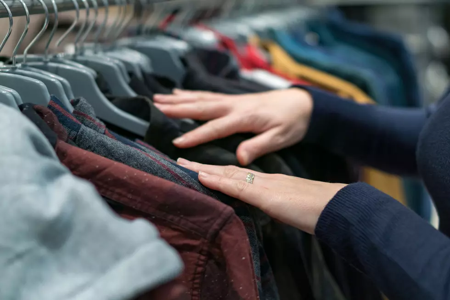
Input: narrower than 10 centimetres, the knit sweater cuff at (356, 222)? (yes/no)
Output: Yes
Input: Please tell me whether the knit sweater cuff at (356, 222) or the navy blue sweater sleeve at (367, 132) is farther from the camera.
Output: navy blue sweater sleeve
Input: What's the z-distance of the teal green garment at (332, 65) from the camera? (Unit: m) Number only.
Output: 1.067
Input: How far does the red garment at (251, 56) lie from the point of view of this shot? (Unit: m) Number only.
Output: 1.004
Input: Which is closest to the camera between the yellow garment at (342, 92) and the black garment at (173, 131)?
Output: black garment
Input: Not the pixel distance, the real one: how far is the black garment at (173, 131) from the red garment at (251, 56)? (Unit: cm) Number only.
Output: 31.8
